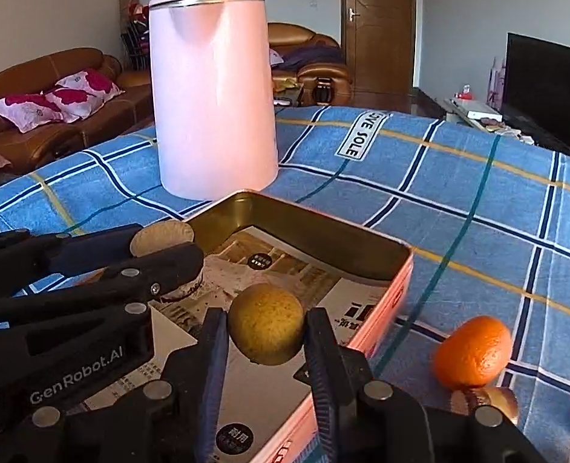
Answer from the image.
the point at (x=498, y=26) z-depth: 1.97 m.
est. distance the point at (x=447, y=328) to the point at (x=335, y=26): 4.24 m.
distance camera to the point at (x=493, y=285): 0.26 m.
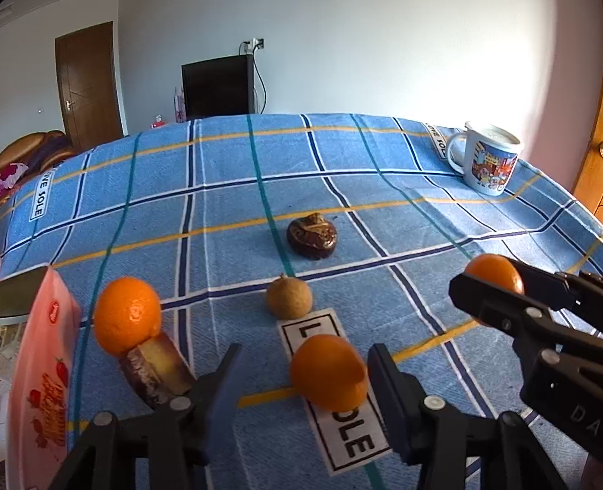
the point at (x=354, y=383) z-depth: 0.11 m.
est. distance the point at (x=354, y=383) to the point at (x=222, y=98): 1.79 m.
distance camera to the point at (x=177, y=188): 0.29 m.
